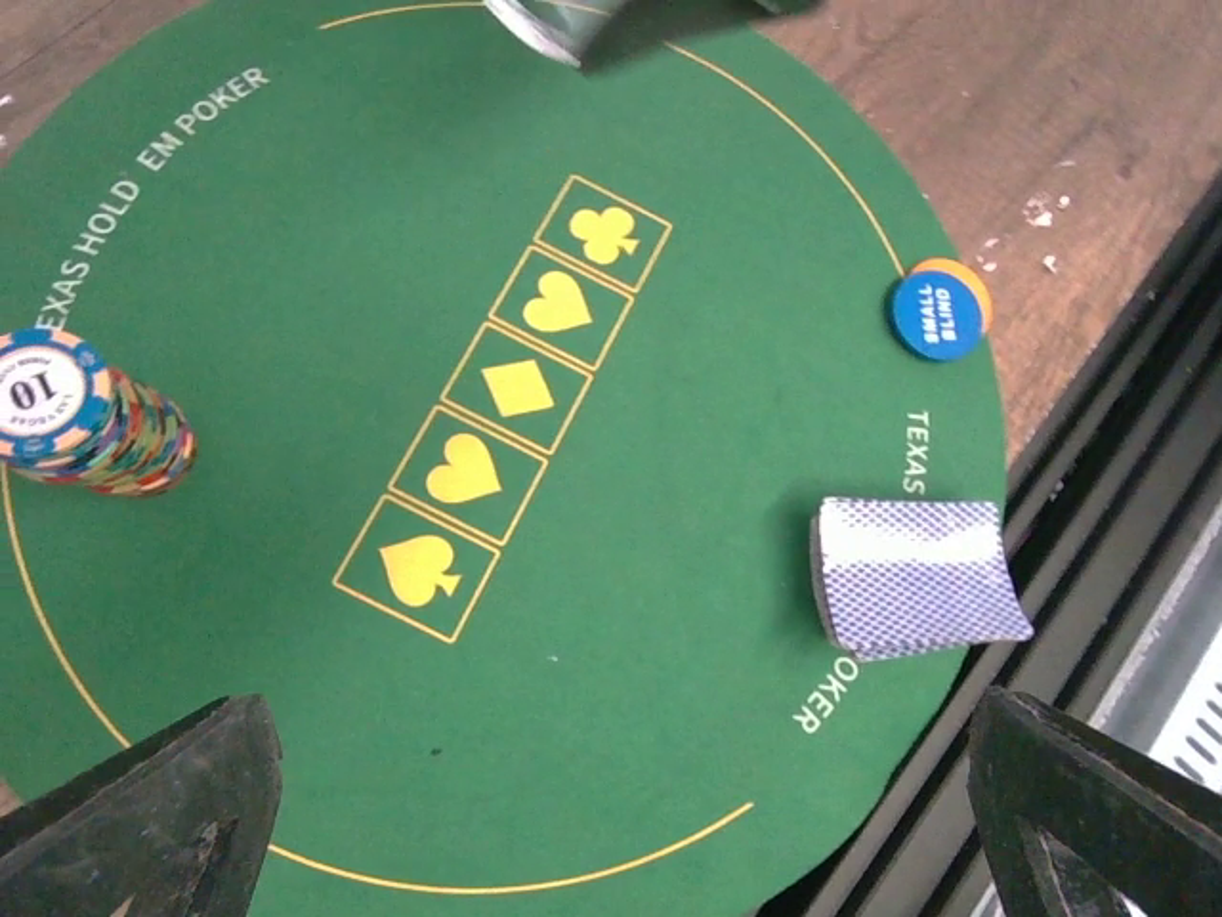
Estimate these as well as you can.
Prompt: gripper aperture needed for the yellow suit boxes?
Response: 5.8 cm

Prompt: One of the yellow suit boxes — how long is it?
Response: 22.7 cm

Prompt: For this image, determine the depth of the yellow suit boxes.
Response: 34.1 cm

